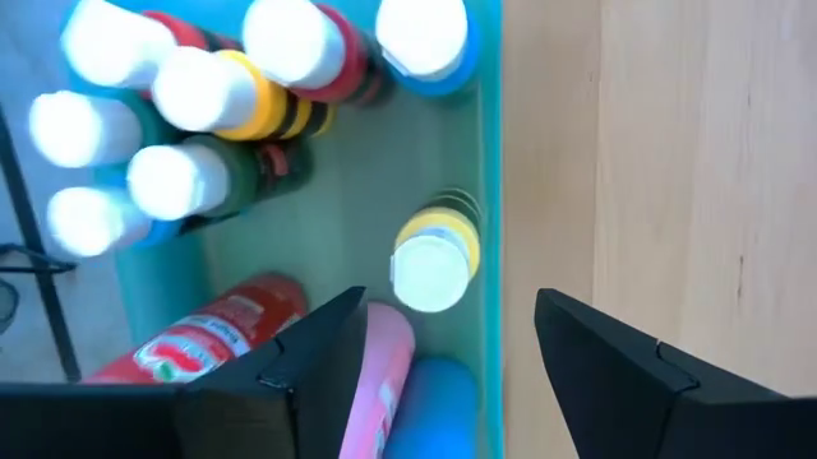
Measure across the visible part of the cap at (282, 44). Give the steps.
Actual size ≈ 3.2 cm
Endpoints: (244, 44), (344, 44)
Apparent size = 344 − 244 = 100 px
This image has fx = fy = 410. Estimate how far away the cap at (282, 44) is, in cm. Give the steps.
Distance = focal length × actual size ÷ apparent size = 410 × 3.2 ÷ 100 = 13.1 cm
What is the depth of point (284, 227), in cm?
25.0
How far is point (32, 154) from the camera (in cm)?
27.0
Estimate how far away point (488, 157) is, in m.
0.221
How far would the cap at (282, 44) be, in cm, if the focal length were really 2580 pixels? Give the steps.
Distance = focal length × actual size ÷ apparent size = 2580 × 3.2 ÷ 100 = 82.6 cm
